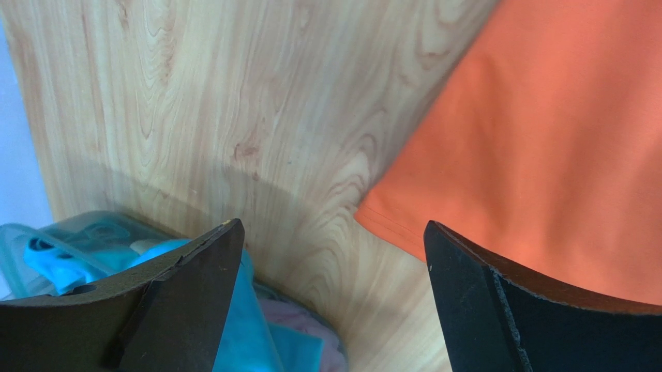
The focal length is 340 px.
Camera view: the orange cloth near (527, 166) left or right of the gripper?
Right
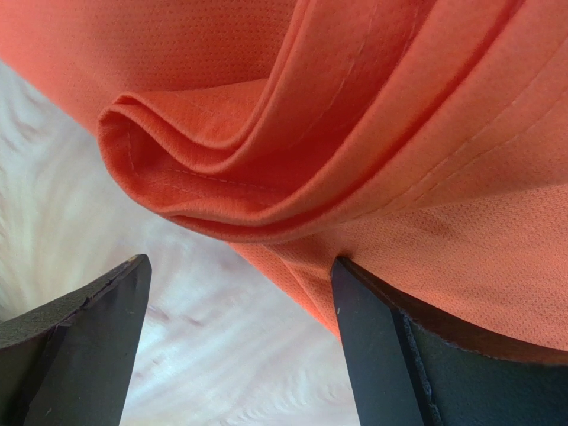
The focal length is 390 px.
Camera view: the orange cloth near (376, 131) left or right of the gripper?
Right
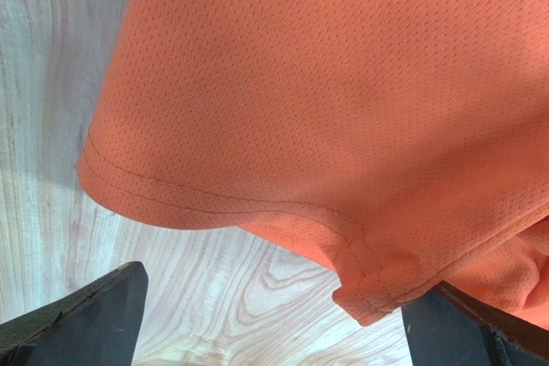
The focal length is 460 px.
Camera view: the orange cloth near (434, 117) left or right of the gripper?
Right
